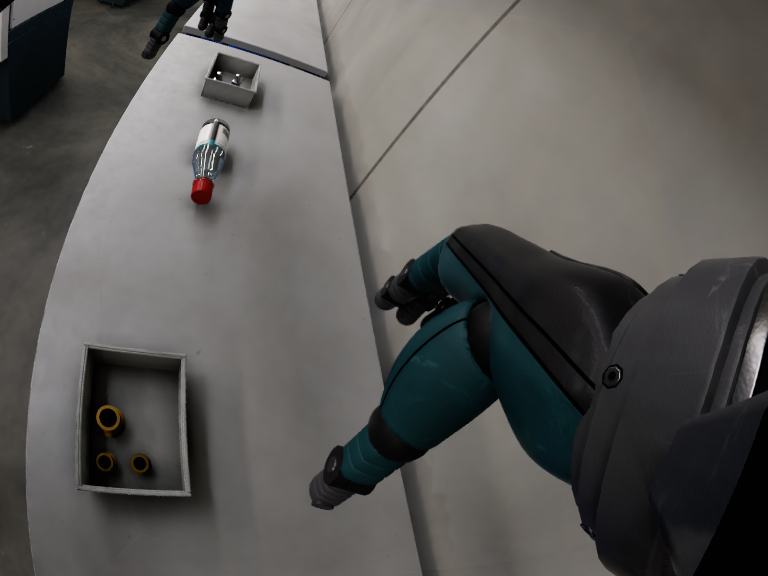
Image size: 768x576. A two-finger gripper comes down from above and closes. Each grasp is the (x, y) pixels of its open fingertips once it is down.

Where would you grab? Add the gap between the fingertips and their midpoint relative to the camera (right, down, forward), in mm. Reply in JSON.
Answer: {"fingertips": [[183, 192], [216, 199]], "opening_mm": 57, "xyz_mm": [-292, -147, 512]}

